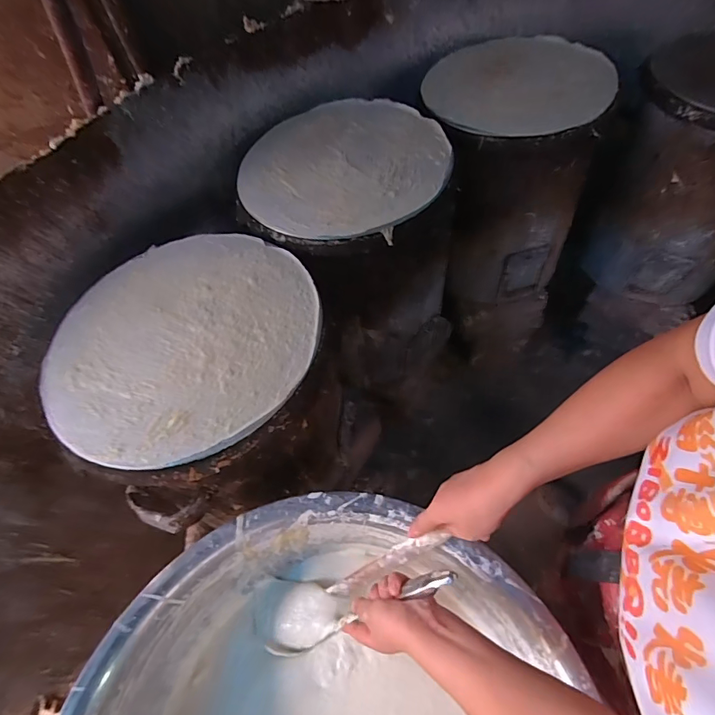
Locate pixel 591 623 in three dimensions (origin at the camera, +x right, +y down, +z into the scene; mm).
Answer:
(306, 346, 551)

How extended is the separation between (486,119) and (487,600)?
80.9cm

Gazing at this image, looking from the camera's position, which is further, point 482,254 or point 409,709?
point 482,254

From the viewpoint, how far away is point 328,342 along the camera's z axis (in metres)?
0.588

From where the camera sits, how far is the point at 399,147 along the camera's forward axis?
0.744 metres

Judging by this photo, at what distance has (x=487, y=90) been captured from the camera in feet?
2.712

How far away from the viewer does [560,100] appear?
2.557 ft

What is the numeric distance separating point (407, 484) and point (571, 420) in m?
0.991

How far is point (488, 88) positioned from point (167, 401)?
83.5 centimetres

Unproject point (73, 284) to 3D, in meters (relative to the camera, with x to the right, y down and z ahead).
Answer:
(-0.519, -0.135, 0.788)

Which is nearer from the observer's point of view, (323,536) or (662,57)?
(323,536)

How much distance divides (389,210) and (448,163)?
5.71 inches

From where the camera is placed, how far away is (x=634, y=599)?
11.04 inches

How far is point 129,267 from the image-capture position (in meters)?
0.681

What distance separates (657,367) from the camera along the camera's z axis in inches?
13.04

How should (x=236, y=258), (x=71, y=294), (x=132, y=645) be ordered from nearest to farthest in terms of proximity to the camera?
(x=132, y=645) < (x=236, y=258) < (x=71, y=294)

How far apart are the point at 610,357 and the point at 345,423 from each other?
993 millimetres

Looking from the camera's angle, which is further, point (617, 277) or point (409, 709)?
point (617, 277)

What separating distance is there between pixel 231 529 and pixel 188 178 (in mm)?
702

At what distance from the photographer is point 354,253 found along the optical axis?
67.3cm

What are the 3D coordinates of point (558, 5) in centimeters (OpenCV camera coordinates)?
(49.8, -87.1, 100.3)

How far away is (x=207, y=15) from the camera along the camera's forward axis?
1344mm

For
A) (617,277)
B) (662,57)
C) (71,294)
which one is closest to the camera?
(71,294)
